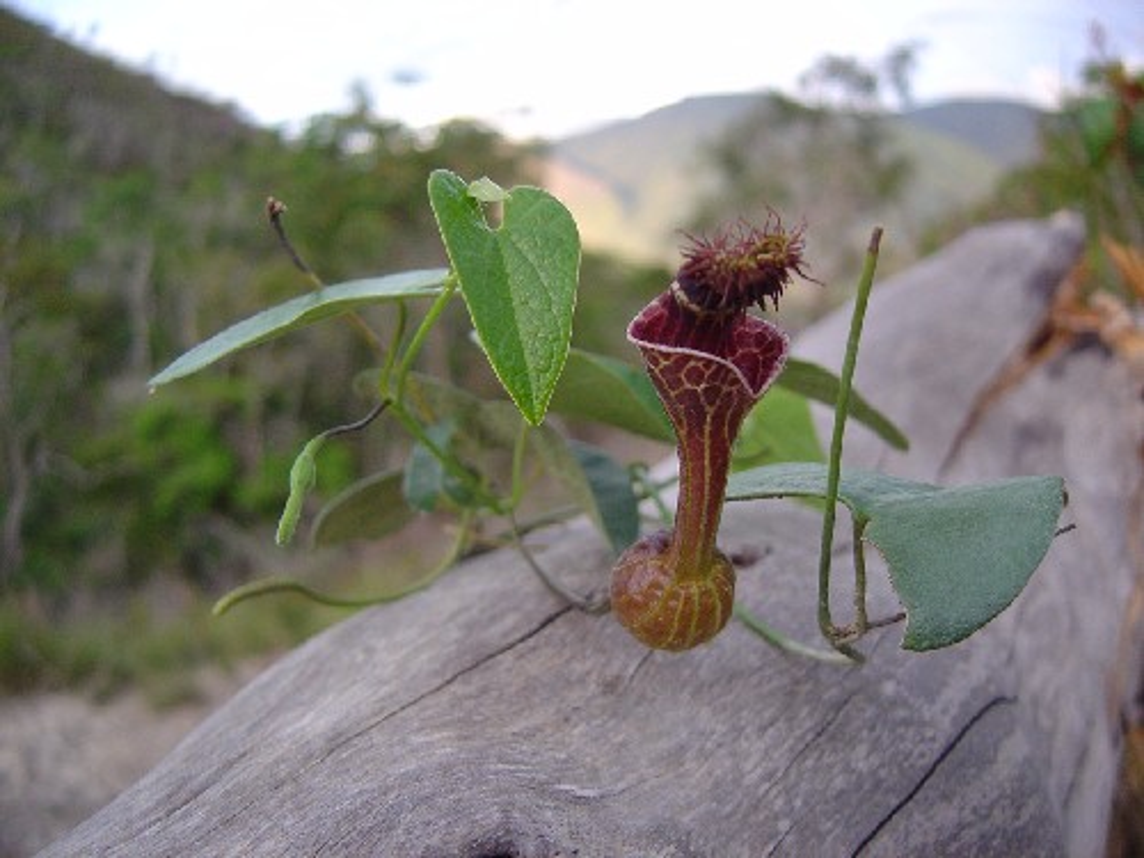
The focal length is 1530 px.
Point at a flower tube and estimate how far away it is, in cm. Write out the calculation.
Pixel: (703, 422)
Edges: (662, 646), (740, 229)
Apparent span = sqrt((740 - 662)**2 + (646 - 229)**2) = 424 px
Real span ~ 4.1 cm
Depth = focal length * real span / apparent span = 1530 * 4.1 / 424 = 14.8 cm
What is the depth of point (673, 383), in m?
0.147
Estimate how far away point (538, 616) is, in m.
0.196
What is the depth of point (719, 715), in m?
0.179
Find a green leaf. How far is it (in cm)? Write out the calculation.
Pixel: (936, 538)
Edges: (728, 481), (1035, 568)
Apparent span = sqrt((1035 - 728)**2 + (568 - 481)**2) = 319 px
Real span ~ 2.9 cm
Depth = focal length * real span / apparent span = 1530 * 2.9 / 319 = 13.9 cm
